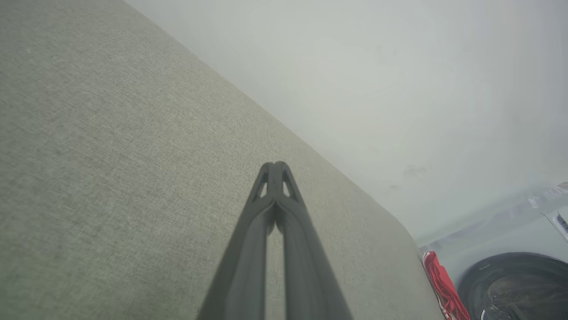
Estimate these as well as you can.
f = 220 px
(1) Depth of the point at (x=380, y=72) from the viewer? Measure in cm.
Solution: Somewhere near 61 centimeters.
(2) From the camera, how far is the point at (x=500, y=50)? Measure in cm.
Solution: The camera is 57 centimeters from the point at (x=500, y=50).
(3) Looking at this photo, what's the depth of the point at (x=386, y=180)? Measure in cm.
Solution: Roughly 86 centimeters.
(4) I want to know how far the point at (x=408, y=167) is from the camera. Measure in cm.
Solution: The camera is 82 centimeters from the point at (x=408, y=167).
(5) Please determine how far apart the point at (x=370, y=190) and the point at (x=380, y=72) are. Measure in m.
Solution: About 0.48 meters.
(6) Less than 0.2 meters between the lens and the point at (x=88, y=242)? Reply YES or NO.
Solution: YES
